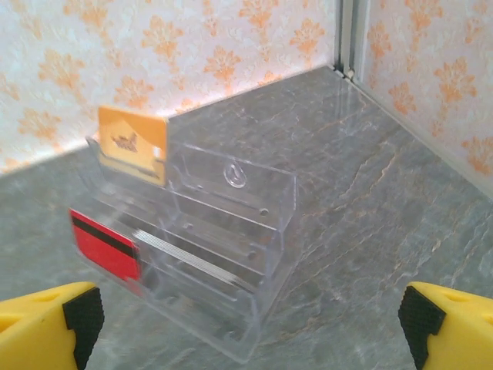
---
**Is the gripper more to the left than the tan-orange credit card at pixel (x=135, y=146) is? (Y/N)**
N

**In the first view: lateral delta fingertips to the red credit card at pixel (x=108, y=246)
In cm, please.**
12.3cm to the left

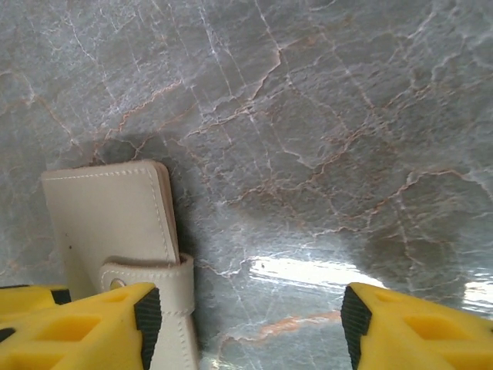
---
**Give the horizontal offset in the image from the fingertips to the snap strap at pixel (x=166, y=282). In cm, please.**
3.3cm to the left

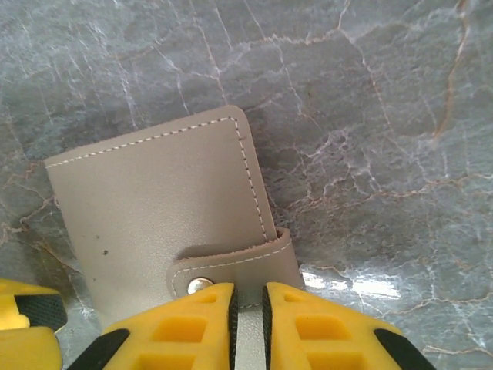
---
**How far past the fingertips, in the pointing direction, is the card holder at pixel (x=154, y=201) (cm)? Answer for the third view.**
roughly 1.7cm

